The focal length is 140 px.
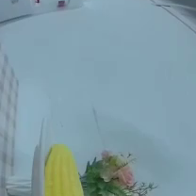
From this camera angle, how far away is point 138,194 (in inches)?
11.60

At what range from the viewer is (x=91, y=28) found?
107.8cm

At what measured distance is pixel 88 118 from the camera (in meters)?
0.55

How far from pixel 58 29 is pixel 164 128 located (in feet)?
3.08

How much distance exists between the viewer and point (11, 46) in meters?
0.87

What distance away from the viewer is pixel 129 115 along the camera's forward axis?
59.3cm

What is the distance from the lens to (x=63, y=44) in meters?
0.89

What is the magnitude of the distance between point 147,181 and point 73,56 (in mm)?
689

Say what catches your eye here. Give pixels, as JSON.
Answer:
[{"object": "corn", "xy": [64, 176]}]

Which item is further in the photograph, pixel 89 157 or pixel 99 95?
pixel 99 95

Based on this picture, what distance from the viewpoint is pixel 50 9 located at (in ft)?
4.30

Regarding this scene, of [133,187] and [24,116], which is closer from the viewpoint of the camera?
[133,187]

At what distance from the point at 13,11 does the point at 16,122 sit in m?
1.23

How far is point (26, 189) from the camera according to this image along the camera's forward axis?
293mm

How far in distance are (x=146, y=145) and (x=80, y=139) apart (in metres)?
0.24

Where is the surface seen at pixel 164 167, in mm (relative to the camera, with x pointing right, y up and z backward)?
(243, -219, -479)

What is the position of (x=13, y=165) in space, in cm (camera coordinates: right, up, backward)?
(-26.5, -22.1, -37.5)

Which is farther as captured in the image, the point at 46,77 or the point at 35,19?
the point at 35,19
